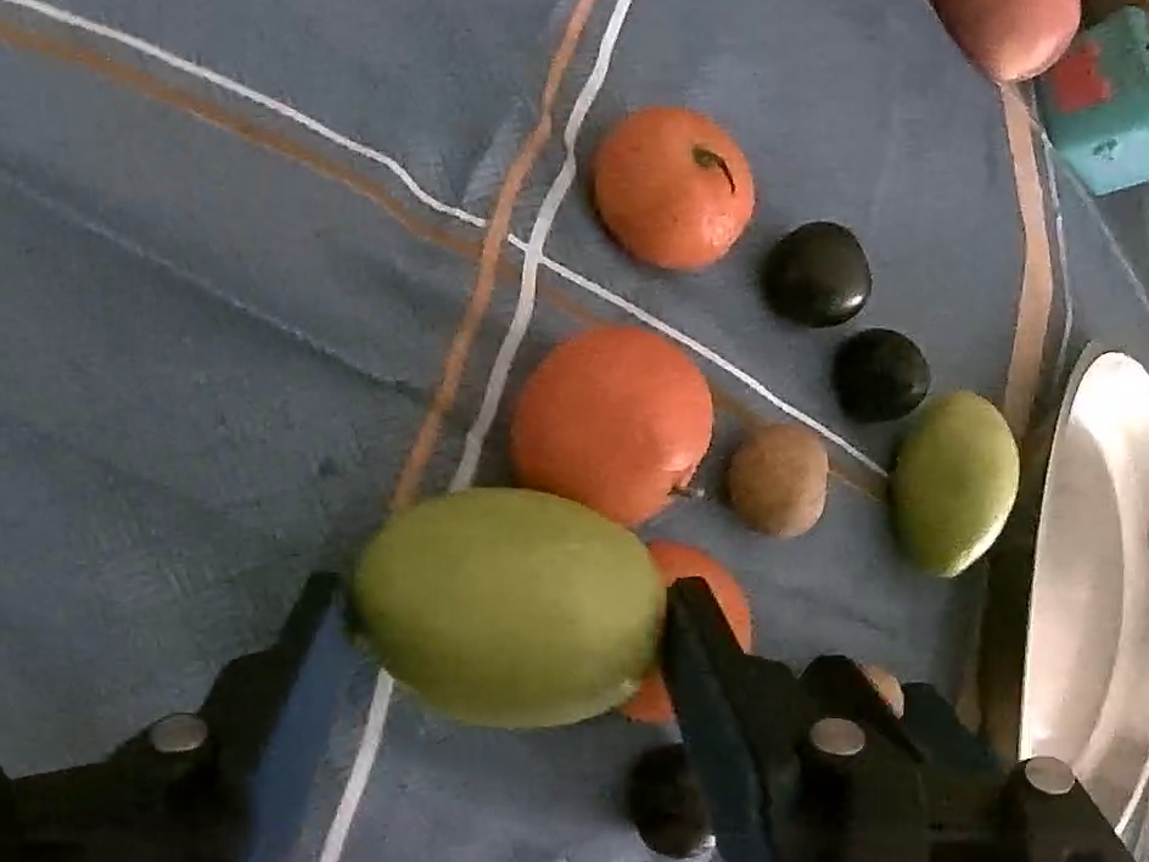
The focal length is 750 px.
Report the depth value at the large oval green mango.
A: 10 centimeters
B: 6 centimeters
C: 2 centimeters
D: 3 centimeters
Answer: A
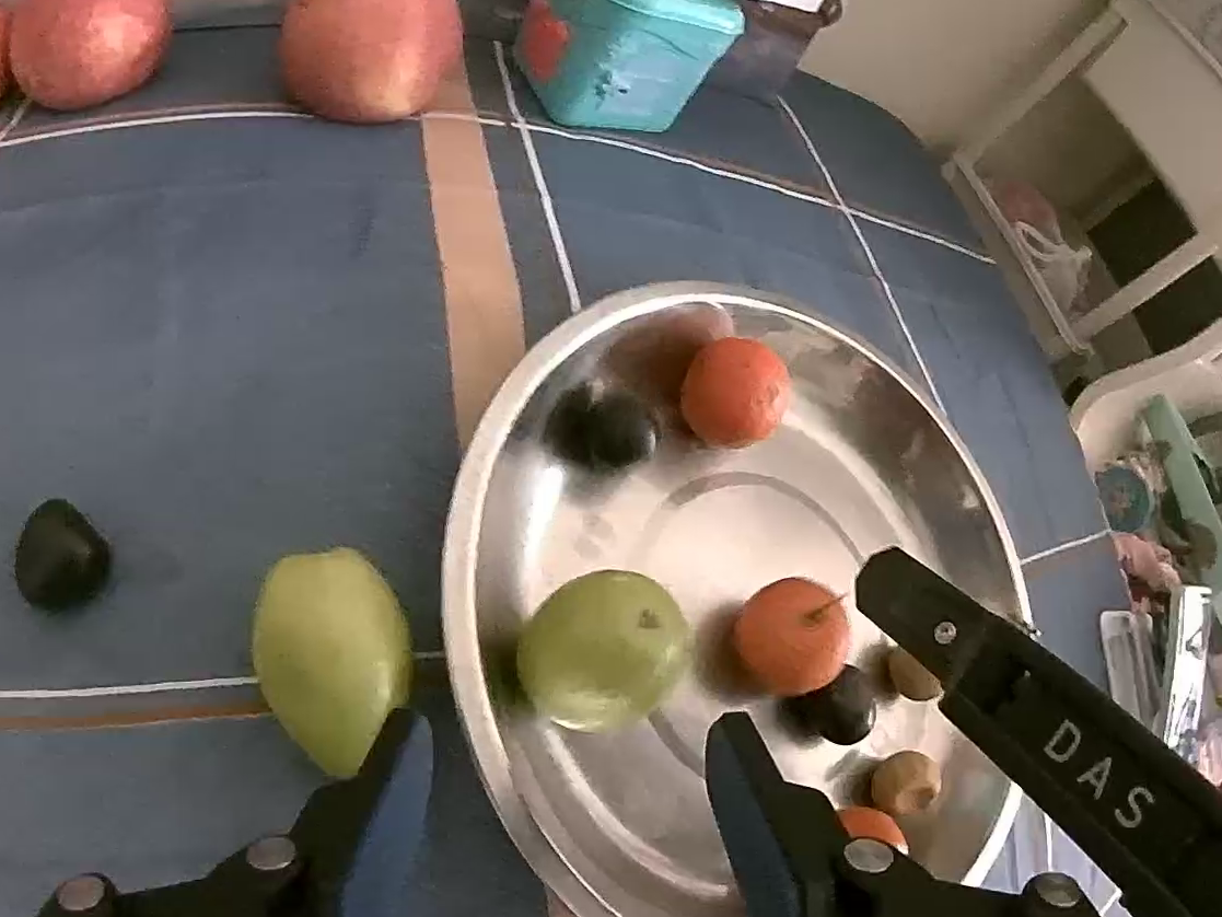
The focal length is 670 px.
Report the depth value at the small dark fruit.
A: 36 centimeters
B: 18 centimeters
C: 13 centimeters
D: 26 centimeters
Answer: C
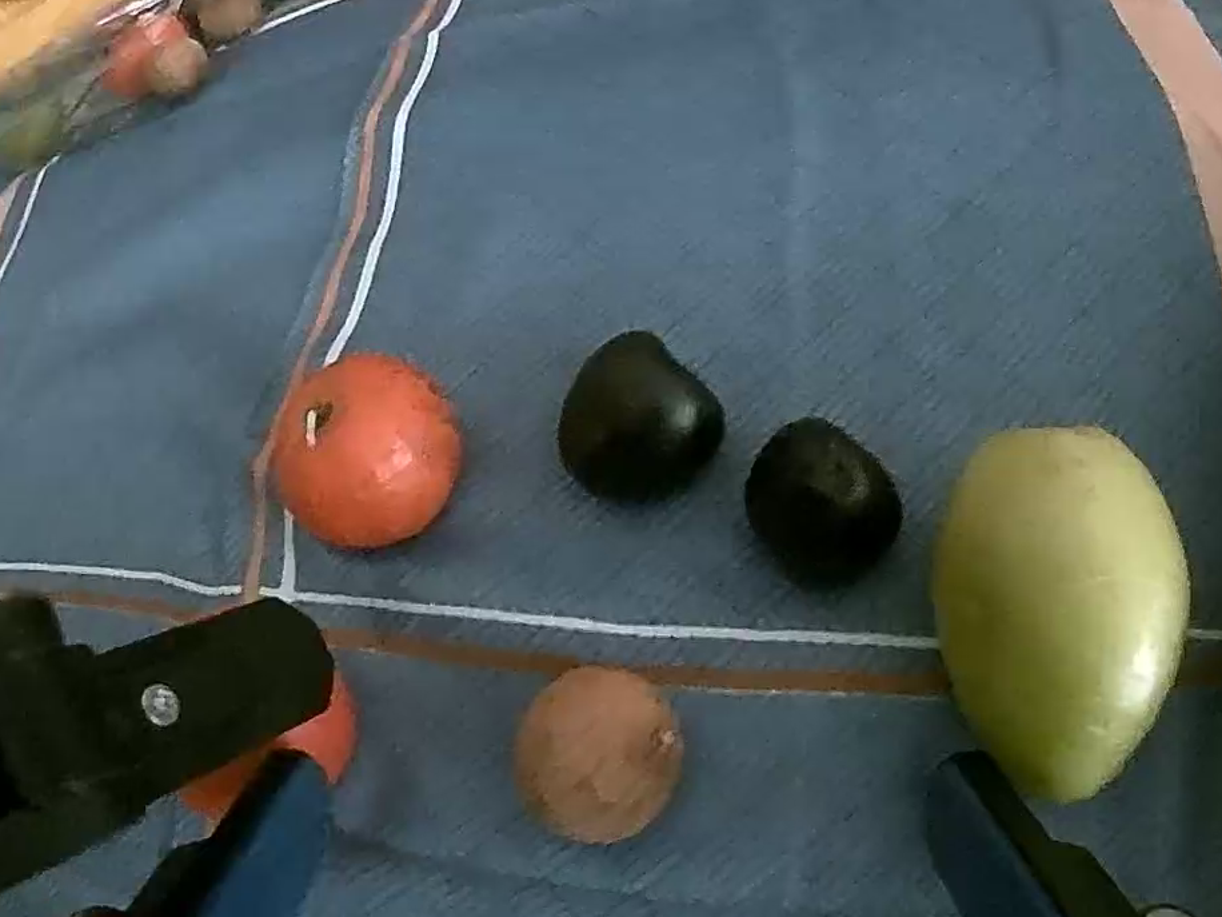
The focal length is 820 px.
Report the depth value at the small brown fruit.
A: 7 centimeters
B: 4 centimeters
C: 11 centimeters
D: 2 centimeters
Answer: C
